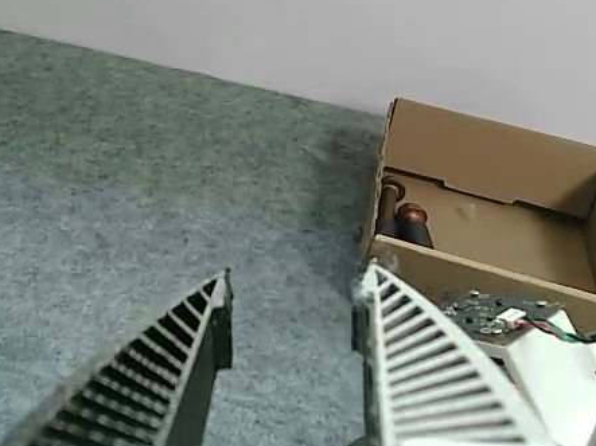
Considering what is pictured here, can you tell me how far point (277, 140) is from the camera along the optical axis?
451 mm

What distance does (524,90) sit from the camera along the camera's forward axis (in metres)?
0.49

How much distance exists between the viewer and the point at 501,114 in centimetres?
50.1

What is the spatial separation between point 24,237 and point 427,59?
32.2 centimetres

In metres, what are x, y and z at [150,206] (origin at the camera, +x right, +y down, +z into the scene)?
(-0.091, -0.010, 0.369)

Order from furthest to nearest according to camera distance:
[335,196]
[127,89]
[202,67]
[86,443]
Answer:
[202,67]
[127,89]
[335,196]
[86,443]

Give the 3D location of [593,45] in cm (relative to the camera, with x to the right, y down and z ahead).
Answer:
(21.8, -13.2, 45.7)

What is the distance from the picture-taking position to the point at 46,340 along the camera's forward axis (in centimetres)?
28.6

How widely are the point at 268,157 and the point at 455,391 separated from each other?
0.35 metres

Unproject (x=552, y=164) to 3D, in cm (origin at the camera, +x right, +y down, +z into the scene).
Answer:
(17.3, -4.0, 42.5)

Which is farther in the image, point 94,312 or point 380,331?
point 94,312

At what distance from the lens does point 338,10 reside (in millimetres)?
459

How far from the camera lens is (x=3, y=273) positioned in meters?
0.31

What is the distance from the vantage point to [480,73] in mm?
480

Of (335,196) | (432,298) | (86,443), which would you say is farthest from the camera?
(335,196)

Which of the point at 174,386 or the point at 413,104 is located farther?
the point at 413,104

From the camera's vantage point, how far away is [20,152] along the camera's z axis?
0.38m

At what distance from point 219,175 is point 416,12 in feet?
0.64

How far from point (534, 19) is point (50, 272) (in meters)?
0.38

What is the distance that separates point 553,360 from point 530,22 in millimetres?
315

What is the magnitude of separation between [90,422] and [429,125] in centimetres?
37.3

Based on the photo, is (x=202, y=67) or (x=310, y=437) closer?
(x=310, y=437)

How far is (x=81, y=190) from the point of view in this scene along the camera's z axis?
1.202ft
